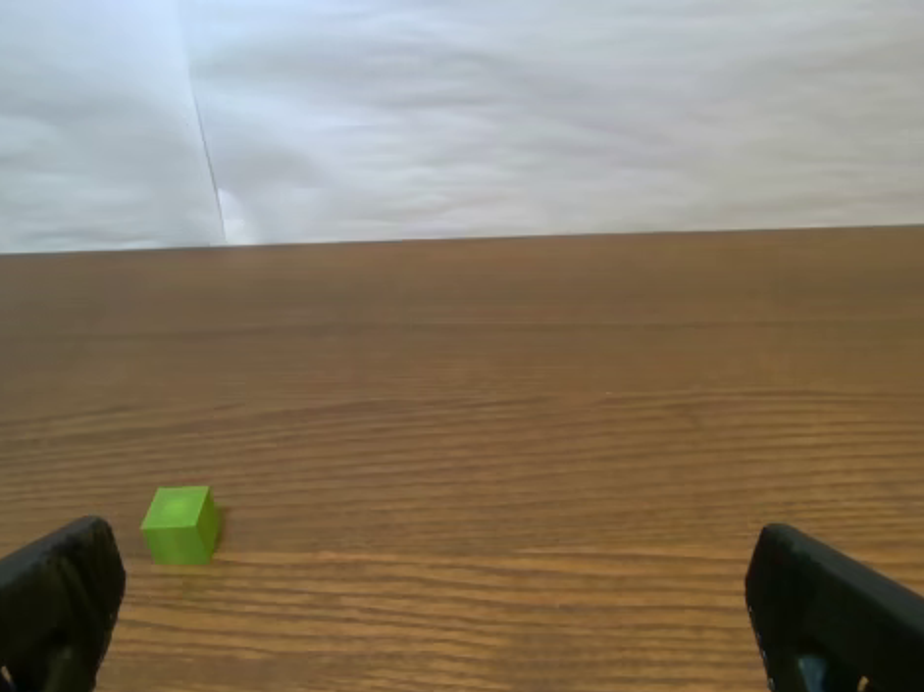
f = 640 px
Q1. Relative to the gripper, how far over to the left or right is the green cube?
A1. Left: 12.3 cm

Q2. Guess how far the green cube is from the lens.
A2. 30.9 cm

